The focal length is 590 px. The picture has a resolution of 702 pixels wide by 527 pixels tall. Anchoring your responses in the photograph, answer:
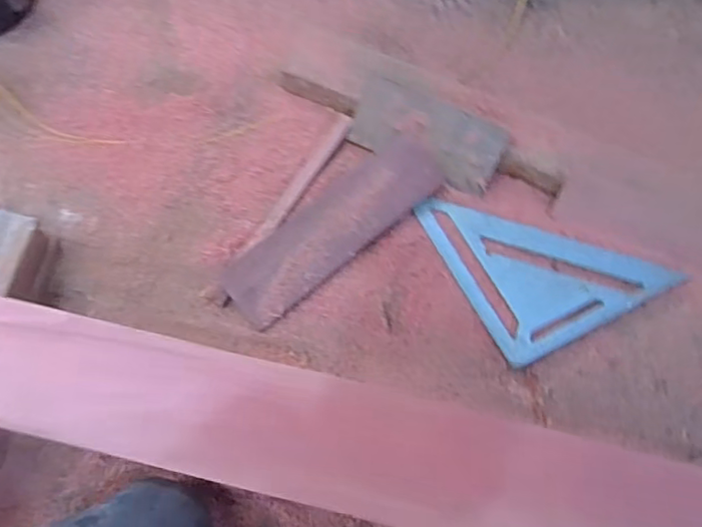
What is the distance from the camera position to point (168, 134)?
871mm

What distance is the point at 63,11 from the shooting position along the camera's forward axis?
38.13 inches

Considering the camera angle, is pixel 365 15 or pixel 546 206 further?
pixel 365 15

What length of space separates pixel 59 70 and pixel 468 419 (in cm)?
79.8

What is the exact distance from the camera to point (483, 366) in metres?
0.788

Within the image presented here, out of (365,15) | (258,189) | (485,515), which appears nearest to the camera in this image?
(485,515)

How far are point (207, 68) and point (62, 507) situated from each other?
2.123 ft

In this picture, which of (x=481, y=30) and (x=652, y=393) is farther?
(x=481, y=30)

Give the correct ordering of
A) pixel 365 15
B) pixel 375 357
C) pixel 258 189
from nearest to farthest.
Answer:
pixel 375 357
pixel 258 189
pixel 365 15

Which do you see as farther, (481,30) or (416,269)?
(481,30)

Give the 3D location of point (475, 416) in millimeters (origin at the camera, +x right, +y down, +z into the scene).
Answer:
(131, 161, 629)

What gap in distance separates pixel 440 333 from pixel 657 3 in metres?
0.705

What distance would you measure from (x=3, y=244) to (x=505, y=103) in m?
0.720

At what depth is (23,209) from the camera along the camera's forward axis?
0.827 metres

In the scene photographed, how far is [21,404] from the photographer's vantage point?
2.038 ft

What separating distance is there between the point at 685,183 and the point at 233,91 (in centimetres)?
69.8

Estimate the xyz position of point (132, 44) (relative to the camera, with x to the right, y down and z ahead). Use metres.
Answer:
(-0.350, -0.351, 0.942)

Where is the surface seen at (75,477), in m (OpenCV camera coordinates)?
(-0.327, 0.254, 0.696)

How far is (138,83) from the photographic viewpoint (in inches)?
35.77

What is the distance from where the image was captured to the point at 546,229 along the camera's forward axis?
2.891ft

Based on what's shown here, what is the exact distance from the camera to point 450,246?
831mm

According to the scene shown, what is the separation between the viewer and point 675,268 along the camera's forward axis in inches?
33.86

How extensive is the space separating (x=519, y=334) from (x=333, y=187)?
0.322 meters
